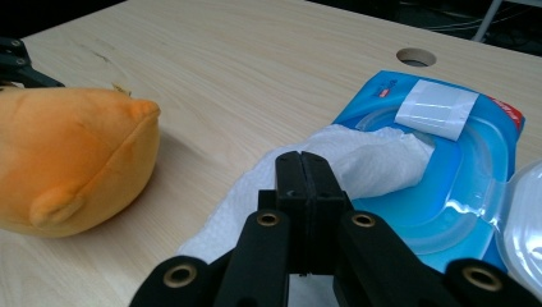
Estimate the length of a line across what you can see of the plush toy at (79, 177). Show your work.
True size ≈ 9.9 cm
Edge pixels: (79, 88), (79, 232)
Size in the image = 232 − 88 = 144 px
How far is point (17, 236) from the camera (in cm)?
22.1
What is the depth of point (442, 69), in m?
0.339
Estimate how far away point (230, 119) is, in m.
0.300
